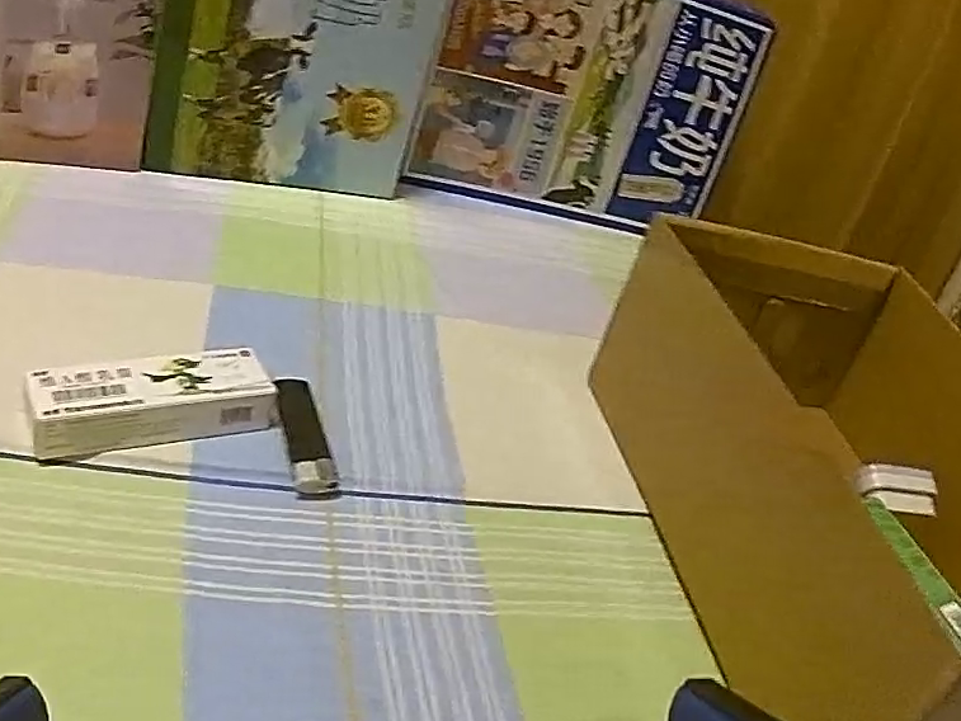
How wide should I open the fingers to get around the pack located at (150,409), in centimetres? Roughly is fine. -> About 5 centimetres
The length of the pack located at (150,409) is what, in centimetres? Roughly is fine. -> About 13 centimetres
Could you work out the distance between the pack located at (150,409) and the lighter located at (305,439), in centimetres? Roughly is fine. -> About 8 centimetres
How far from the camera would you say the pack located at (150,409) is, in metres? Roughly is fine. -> About 0.46 metres
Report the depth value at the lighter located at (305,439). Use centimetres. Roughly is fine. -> About 50 centimetres
